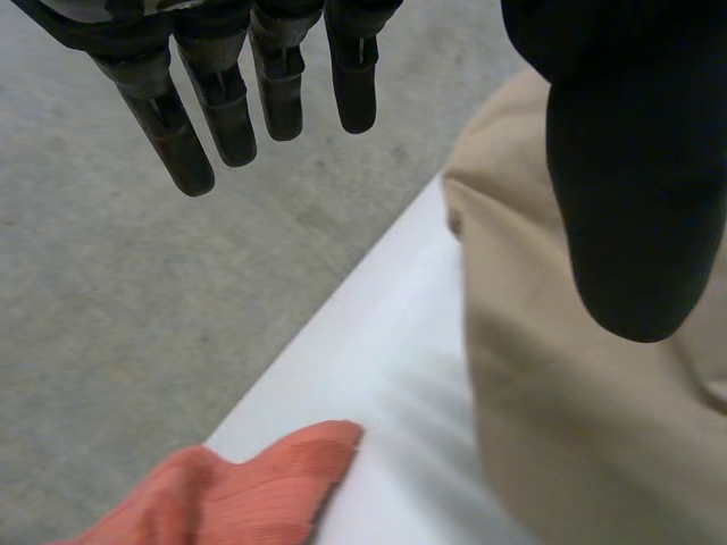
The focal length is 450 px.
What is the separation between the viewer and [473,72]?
78.0cm

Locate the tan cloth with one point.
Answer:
(578, 432)

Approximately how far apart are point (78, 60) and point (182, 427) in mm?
507

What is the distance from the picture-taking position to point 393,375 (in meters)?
0.395

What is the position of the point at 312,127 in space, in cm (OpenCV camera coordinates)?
(-7.9, -22.7, 67.9)

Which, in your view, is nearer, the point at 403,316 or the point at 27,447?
the point at 403,316

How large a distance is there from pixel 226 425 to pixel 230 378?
0.216ft

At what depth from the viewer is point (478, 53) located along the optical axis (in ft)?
2.564

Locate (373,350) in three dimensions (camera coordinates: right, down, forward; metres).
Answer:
(0.009, 0.076, 0.458)

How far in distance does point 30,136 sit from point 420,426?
0.579 metres

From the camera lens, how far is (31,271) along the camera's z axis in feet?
1.821

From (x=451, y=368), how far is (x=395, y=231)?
0.386m

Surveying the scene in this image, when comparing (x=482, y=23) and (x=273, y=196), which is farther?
(x=482, y=23)

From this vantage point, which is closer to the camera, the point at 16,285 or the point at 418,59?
the point at 16,285

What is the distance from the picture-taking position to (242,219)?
649mm

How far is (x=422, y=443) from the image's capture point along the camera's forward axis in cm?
30.9

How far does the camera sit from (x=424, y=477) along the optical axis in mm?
285

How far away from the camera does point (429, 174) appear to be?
2.493 feet
